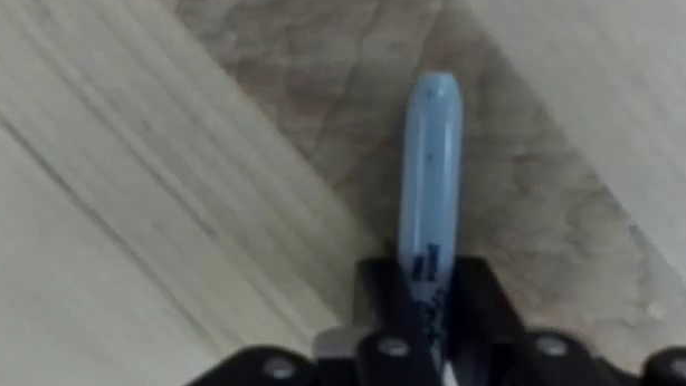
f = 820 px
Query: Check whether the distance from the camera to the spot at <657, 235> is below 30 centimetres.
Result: Yep.
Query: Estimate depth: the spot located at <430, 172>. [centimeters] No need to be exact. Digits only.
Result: 16
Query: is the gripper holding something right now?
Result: yes, it is
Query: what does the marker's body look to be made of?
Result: It looks like smooth plastic.
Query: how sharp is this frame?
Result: soft and a bit blurry
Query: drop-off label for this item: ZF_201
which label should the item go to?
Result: ZF_201
